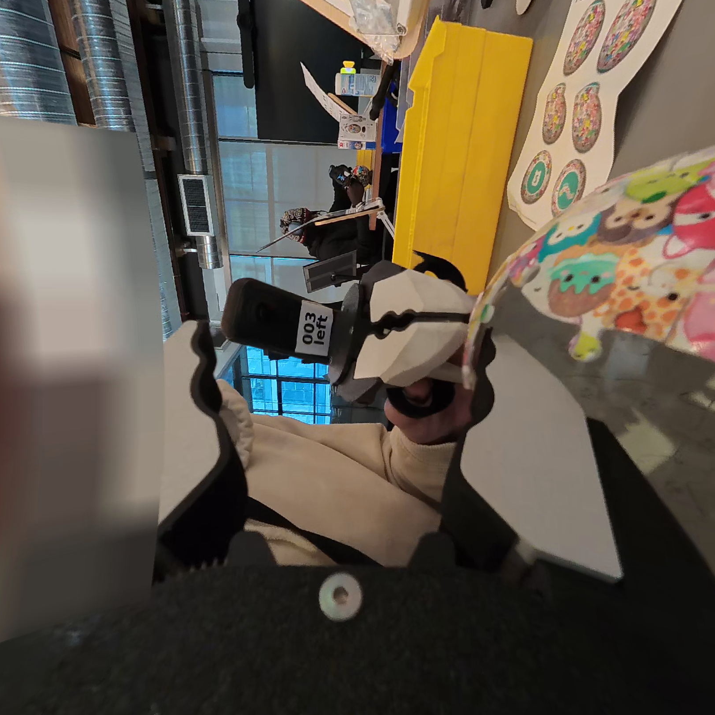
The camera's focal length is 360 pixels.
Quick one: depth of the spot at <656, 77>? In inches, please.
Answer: Estimated at 8.3in.
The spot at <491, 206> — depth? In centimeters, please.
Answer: It's 42.1cm away.
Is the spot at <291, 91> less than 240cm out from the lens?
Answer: no
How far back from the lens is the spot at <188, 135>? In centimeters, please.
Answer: About 387.9cm from the camera.
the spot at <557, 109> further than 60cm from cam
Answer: no
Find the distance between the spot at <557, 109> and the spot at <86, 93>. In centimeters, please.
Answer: 439.9cm or so.
